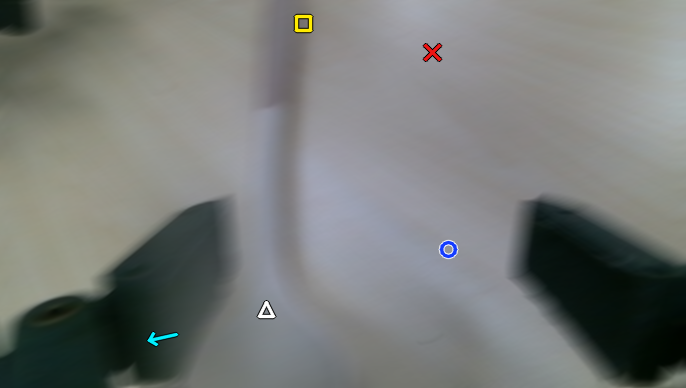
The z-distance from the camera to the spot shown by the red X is 21.4 cm.
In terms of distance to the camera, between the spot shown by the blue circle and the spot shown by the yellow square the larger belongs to the spot shown by the yellow square.
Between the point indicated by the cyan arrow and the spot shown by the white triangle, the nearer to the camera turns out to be the point indicated by the cyan arrow.
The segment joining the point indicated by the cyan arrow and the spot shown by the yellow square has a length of 23.2 cm.
